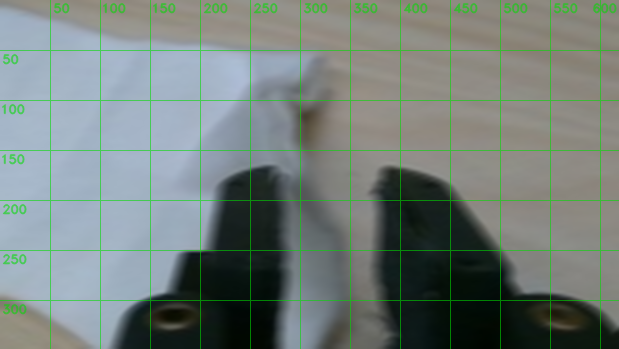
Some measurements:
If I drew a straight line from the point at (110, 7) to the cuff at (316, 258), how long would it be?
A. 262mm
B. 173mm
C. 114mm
C
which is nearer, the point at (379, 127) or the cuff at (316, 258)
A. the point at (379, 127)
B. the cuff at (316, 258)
B
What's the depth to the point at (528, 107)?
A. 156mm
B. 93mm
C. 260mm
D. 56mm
A
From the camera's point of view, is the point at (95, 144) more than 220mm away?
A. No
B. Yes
A
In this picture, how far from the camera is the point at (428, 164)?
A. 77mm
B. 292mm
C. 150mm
C
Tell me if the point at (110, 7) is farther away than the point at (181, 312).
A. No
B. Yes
B
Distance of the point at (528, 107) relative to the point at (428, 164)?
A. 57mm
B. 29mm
B
